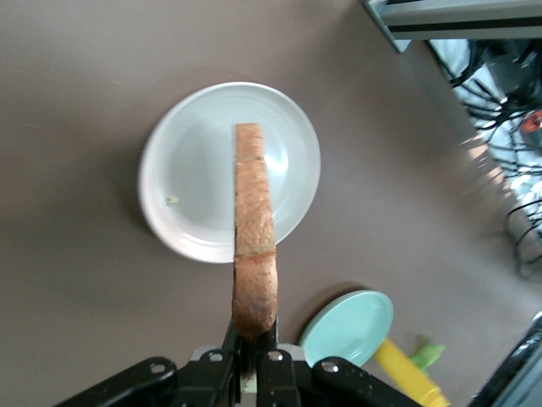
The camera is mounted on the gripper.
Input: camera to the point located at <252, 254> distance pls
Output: Approximately 11.4 cm.
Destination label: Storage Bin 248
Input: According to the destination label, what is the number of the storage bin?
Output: Storage Bin 248
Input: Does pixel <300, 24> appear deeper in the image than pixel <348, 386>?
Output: Yes.
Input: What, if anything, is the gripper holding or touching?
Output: The gripper is holding a long, flat, brown item that resembles a piece of bread or wood.
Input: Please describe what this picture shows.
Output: The picture shows a robotic gripper with a long brown item above a white plate on a greyish-brown surface, with a pale turquoise round dish, a yellow object, and a tangle of cables nearby.
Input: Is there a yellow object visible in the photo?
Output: Yes, there is.
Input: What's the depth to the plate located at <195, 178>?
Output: Approximately 35.3 cm.
